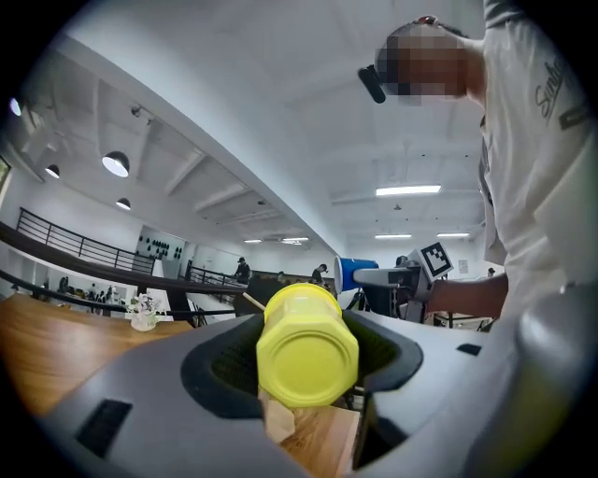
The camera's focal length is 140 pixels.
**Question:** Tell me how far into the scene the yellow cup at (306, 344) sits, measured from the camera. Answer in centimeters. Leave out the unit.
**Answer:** 7

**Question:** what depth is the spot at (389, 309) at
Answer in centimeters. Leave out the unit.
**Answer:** 23

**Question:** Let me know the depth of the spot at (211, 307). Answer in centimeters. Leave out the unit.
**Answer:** 382

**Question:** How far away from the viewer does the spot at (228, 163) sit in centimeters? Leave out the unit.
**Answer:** 124

